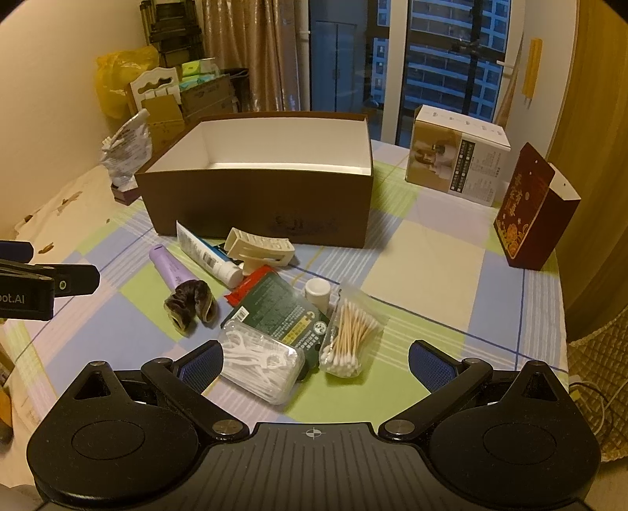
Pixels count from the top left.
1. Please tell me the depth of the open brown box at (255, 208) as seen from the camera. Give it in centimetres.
Roughly 38.3 cm
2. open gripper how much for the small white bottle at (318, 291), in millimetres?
Roughly 27 mm
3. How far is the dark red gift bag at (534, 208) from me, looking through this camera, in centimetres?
Roughly 31.3 cm
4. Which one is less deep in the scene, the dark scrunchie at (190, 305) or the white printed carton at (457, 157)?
The dark scrunchie
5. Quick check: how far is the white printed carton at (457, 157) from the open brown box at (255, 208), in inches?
Roughly 14.4 in
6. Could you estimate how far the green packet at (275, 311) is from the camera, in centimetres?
Roughly 30.9 cm
